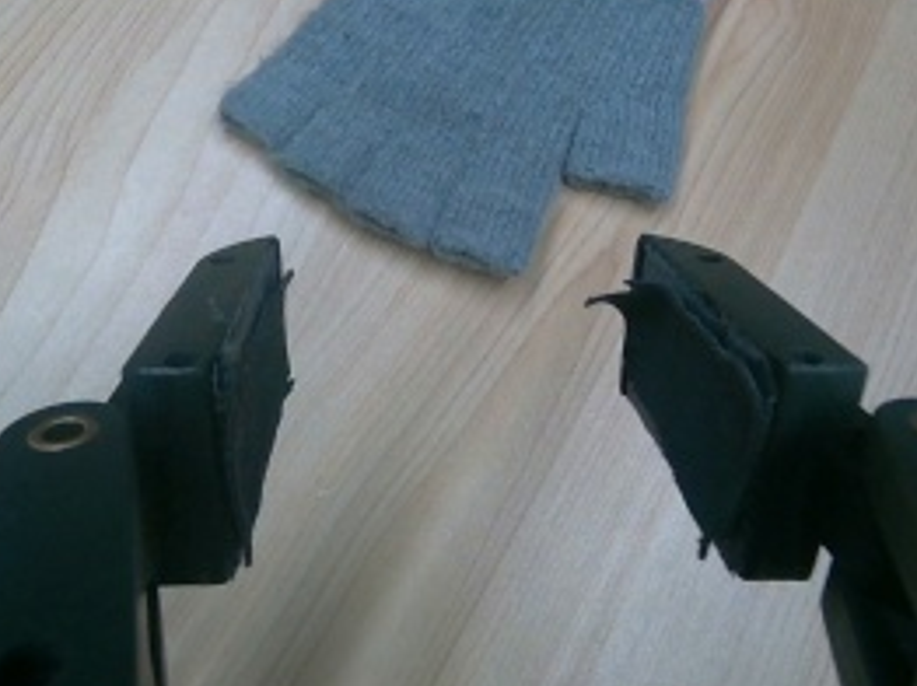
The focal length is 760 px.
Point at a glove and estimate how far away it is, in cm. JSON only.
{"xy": [481, 75], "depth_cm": 21.2}
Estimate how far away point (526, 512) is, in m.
0.173
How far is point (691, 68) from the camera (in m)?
0.220
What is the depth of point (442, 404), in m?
0.181
